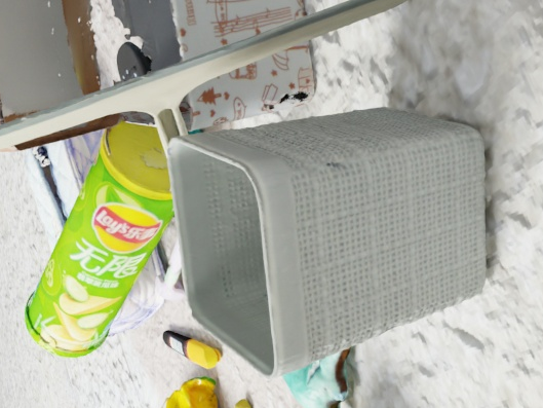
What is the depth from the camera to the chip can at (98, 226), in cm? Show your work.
Edge pixels: (154, 126), (50, 352)
Physical size across the view ≈ 18.6 cm
Size in the image = √((154 - 50)² + (352 - 126)²) = 249 px
Focal length ≈ 940 px
Distance from the camera = focal length · physical size / size in the image = 940 · 18.6 / 249 = 70.2 cm
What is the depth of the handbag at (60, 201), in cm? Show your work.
Edge pixels: (67, 139), (149, 318)
Physical size across the view ≈ 18.0 cm
Size in the image = √((149 - 67)² + (318 - 139)²) = 197 px
Distance from the camera = focal length · physical size / size in the image = 940 · 18.0 / 197 = 85.9 cm
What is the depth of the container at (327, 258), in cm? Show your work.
Edge pixels: (181, 242), (486, 242)
Physical size across the view ≈ 13.4 cm
Size in the image = 486 - 181 = 305 px
Distance from the camera = focal length · physical size / size in the image = 940 · 13.4 / 305 = 41.3 cm
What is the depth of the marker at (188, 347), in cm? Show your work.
Edge pixels: (162, 335), (219, 362)
Physical size across the view ≈ 5.3 cm
Size in the image = √((219 - 162)² + (362 - 335)²) = 63 px
Distance from the camera = focal length · physical size / size in the image = 940 · 5.3 / 63 = 79.1 cm
